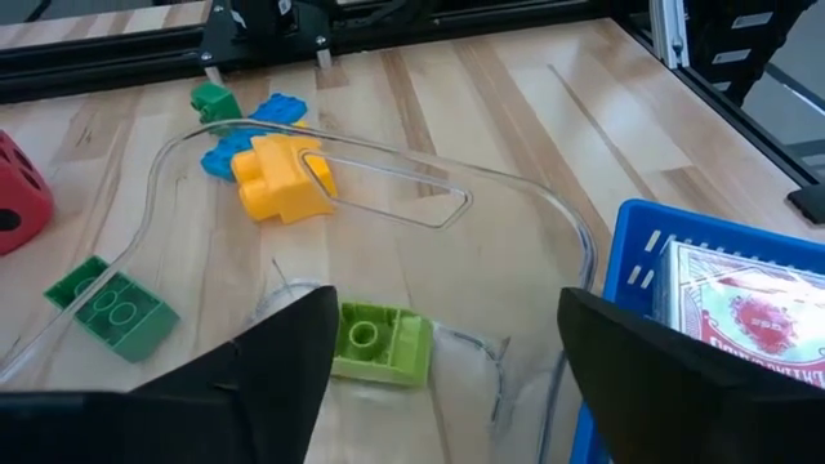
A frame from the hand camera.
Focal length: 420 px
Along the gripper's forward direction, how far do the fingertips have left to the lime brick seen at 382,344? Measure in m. 0.072m
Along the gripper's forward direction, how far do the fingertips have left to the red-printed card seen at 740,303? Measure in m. 0.050m
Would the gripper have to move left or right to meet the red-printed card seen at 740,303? right
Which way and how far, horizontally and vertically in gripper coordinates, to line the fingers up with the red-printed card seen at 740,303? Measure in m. right by 0.119m, down by 0.026m
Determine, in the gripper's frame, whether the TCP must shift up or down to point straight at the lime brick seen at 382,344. down
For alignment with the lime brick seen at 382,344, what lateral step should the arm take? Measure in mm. left by 26mm
